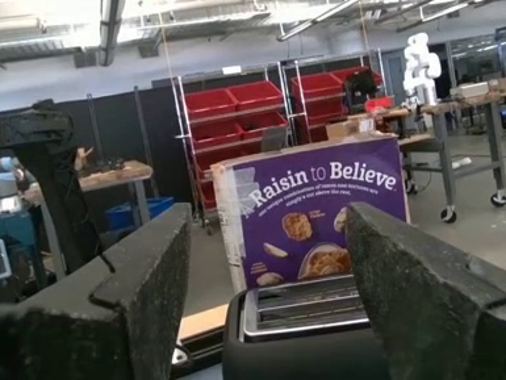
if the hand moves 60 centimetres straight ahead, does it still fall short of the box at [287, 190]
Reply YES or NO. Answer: NO.
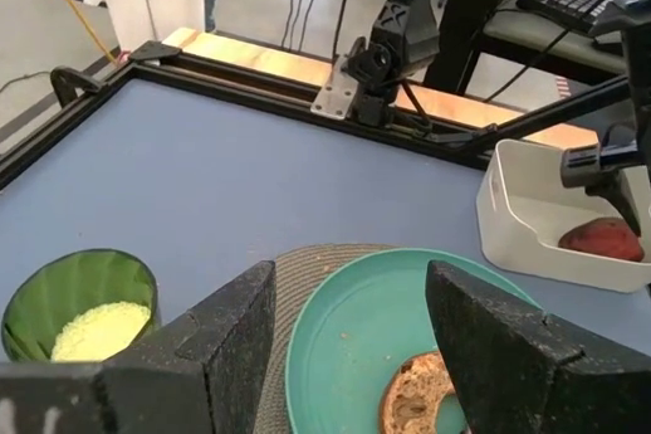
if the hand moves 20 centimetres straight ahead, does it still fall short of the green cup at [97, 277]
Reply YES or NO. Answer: NO.
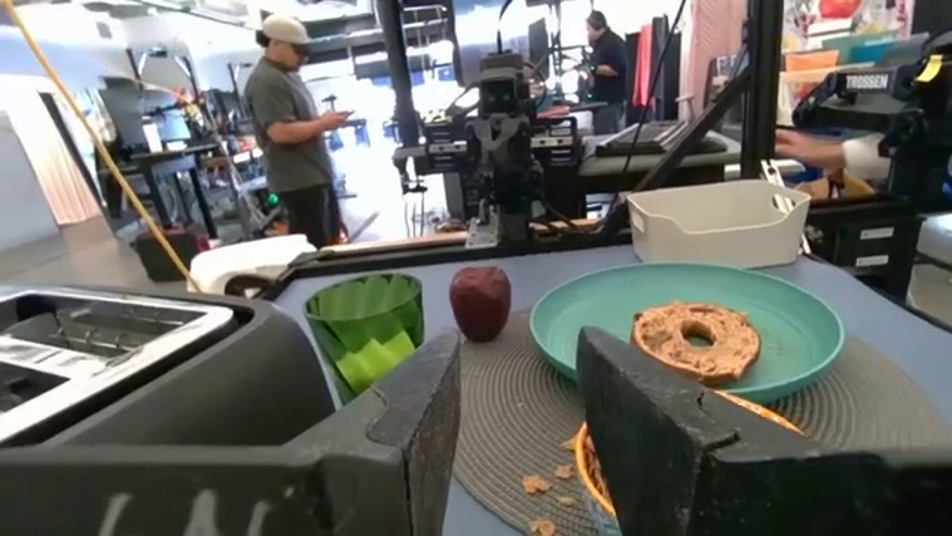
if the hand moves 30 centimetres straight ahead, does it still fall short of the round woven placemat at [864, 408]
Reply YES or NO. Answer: NO.
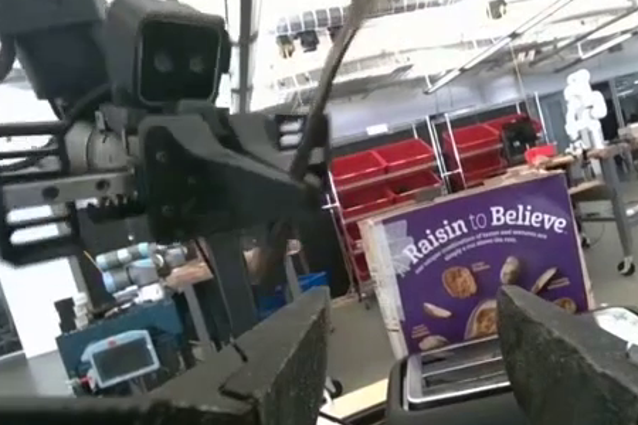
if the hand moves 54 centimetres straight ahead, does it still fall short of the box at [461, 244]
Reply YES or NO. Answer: NO.
